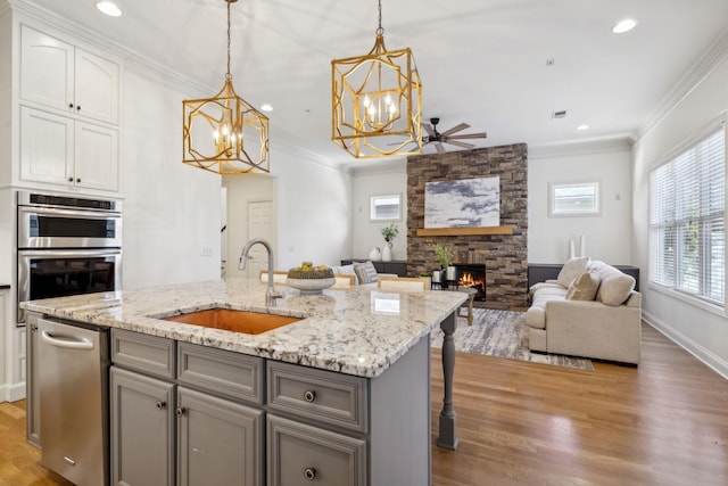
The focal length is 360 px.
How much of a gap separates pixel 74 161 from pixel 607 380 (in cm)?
485

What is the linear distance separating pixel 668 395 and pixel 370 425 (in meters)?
3.02

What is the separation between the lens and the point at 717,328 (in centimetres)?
328

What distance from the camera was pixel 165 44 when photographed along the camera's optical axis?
3303 mm

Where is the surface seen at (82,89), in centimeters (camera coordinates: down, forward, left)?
(-129, 301, 237)

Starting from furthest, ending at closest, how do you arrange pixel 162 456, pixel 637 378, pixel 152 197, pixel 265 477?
pixel 152 197 > pixel 637 378 > pixel 162 456 > pixel 265 477

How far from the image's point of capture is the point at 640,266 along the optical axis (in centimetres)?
567

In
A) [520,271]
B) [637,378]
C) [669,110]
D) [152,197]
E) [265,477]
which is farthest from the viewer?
[520,271]

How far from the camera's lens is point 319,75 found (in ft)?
12.9

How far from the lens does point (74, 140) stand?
295 centimetres

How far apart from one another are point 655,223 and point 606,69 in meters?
2.52

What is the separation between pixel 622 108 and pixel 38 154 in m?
6.41

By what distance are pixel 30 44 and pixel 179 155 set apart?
141 cm

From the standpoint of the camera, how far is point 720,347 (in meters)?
3.21

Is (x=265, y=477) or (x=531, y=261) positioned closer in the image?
(x=265, y=477)

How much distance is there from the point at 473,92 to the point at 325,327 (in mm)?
3955

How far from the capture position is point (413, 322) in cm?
141

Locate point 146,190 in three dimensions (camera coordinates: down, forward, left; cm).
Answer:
(-53, 361, 220)

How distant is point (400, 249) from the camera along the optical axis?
8109 mm

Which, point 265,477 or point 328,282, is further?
point 328,282

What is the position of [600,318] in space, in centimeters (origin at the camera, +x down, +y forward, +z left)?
(74, 352, -232)

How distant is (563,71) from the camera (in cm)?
377

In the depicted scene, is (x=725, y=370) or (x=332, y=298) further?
(x=725, y=370)
